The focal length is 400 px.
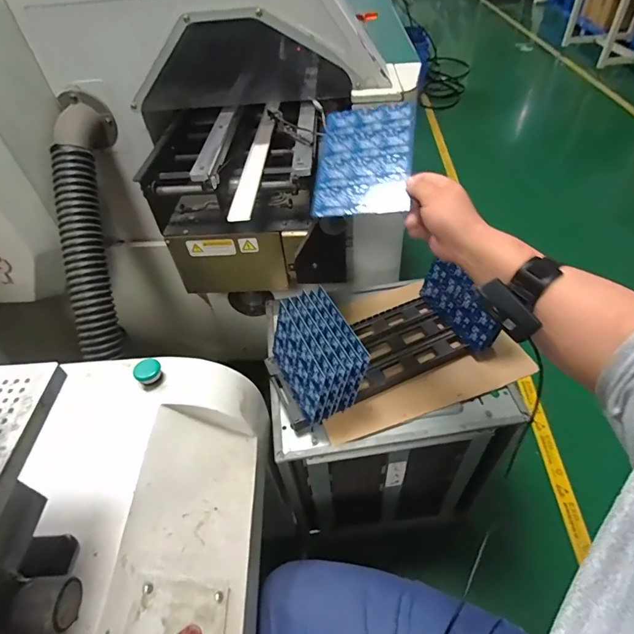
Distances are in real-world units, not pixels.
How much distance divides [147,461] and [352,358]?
328 mm

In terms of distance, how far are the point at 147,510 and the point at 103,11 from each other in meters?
0.844

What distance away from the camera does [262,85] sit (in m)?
1.022

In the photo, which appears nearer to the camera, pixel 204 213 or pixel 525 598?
pixel 204 213

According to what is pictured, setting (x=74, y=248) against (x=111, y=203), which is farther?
(x=111, y=203)

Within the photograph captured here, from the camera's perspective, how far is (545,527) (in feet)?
3.586

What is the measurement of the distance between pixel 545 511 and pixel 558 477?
117mm

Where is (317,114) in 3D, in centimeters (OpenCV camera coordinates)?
(0.2, -41.8, 82.1)

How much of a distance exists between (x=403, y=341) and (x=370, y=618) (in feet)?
1.574

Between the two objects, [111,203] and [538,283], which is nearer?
[538,283]

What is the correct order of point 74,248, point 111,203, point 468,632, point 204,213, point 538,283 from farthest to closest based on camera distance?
1. point 111,203
2. point 204,213
3. point 74,248
4. point 468,632
5. point 538,283

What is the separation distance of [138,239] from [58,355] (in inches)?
15.25

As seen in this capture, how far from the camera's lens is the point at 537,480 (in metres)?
1.174

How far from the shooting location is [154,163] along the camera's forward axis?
2.640 feet

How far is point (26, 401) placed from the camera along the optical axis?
0.345 metres

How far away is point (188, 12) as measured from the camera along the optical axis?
28.15 inches

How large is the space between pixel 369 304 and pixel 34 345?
888mm

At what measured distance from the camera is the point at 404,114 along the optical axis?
59.5 centimetres

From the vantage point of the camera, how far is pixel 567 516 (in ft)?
3.685

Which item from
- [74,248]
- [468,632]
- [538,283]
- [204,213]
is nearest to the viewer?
[538,283]

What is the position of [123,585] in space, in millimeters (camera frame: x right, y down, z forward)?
(-202, 281, 421)

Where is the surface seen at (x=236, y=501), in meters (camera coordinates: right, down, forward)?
(-0.111, 0.255, 0.557)

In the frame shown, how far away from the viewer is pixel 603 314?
0.397 m
